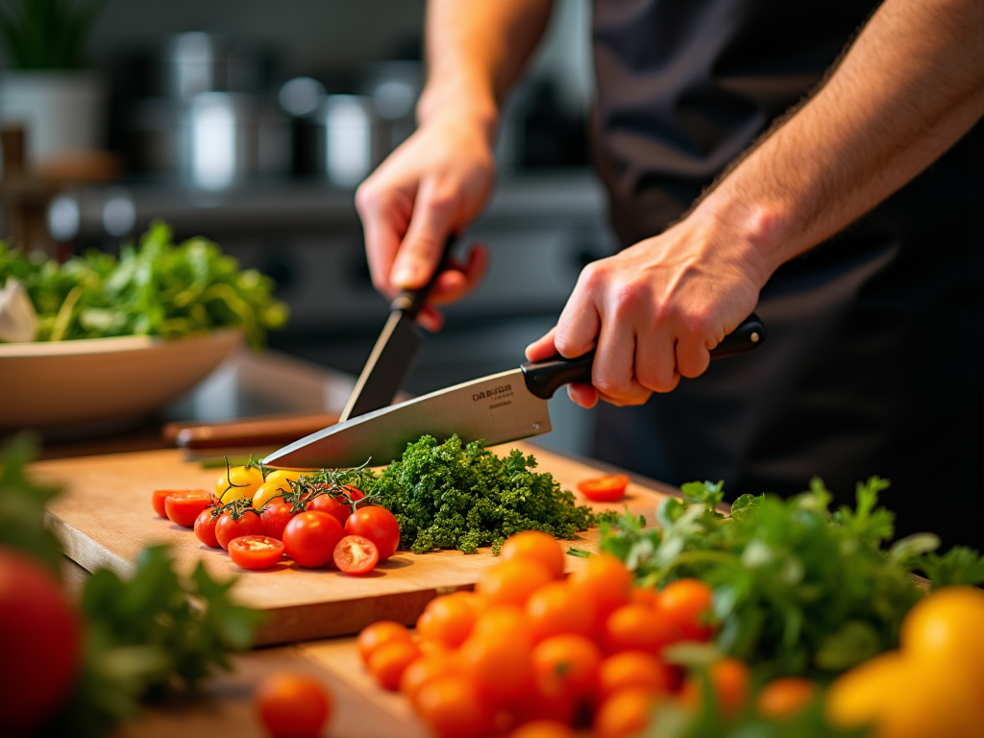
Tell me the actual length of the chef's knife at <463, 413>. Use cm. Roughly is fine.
close to 31cm

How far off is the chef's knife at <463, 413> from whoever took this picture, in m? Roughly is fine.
It's roughly 1.00m from the lens.

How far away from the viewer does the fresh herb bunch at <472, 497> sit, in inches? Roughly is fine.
It's roughly 37in from the lens.

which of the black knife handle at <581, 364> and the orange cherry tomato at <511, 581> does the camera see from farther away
Looks like the black knife handle.

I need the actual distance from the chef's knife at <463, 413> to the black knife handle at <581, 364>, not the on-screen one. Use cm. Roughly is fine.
Just about 8cm.

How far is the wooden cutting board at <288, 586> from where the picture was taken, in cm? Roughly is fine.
Close to 86cm.

